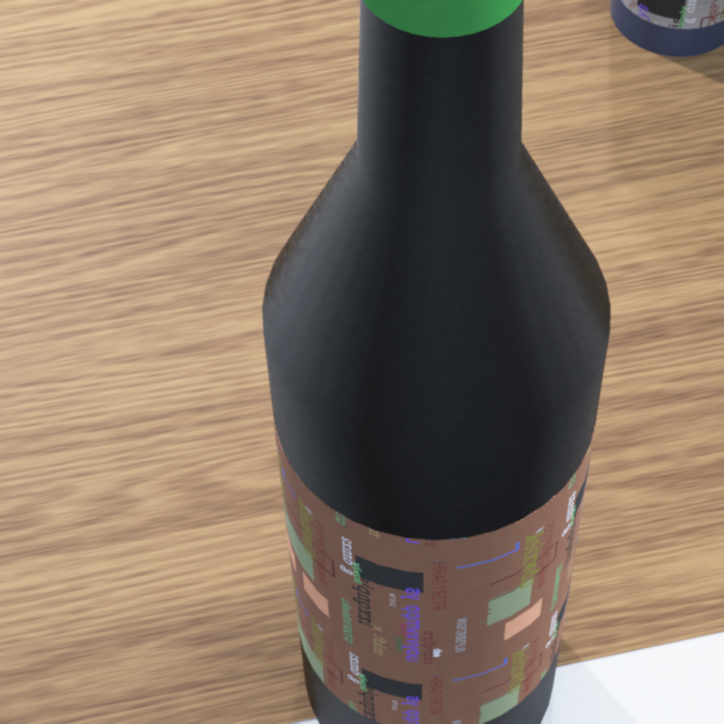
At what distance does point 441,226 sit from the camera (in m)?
0.339

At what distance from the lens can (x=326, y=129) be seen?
0.666 metres

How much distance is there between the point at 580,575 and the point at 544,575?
0.126m

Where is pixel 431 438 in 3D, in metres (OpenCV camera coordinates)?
(0.014, 0.016, 0.366)

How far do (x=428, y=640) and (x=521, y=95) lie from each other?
163 mm

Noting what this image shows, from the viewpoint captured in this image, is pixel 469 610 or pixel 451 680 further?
pixel 451 680

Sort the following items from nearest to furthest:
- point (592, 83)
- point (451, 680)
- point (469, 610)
point (469, 610) → point (451, 680) → point (592, 83)

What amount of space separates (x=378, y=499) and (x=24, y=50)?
36.5 cm

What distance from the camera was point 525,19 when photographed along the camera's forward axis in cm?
69.5

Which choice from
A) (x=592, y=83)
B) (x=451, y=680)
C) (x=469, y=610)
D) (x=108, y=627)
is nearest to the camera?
(x=469, y=610)

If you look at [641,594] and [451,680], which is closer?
[451,680]

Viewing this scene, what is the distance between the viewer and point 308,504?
0.412 metres

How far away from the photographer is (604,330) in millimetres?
382

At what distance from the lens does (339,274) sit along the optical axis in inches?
14.01

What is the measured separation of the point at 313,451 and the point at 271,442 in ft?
0.664

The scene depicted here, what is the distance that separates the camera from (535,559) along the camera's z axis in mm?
423

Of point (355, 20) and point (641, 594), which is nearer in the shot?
point (641, 594)

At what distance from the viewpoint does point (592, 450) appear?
0.585 m

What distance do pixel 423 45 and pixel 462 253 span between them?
5.2 cm

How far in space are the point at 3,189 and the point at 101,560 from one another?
16.0cm

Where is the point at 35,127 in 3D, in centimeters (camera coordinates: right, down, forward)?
(-12.3, -8.8, 67.0)

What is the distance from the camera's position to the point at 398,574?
414 millimetres

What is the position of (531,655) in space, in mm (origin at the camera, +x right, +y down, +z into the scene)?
(45, 78, 472)
